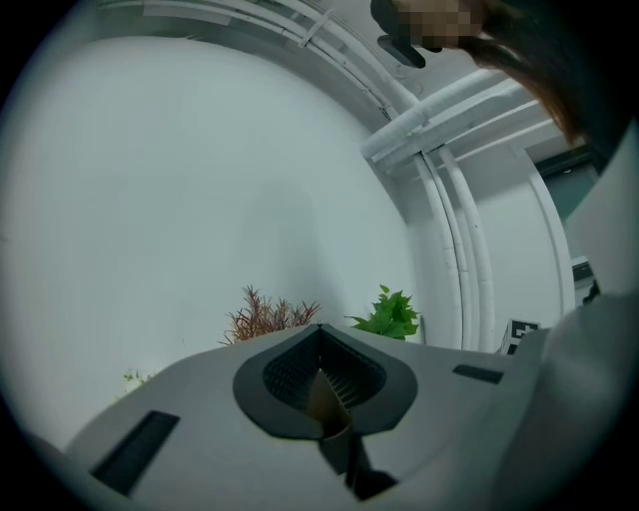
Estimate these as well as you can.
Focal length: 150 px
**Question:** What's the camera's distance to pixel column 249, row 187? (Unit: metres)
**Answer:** 0.423

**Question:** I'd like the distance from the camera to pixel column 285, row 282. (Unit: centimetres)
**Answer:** 42.6

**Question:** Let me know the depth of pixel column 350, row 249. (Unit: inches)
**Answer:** 25.1

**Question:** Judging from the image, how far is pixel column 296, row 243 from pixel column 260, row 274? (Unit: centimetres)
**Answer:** 15.5

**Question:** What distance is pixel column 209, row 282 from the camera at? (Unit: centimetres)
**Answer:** 30.8

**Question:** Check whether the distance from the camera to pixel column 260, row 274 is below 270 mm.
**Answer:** No.

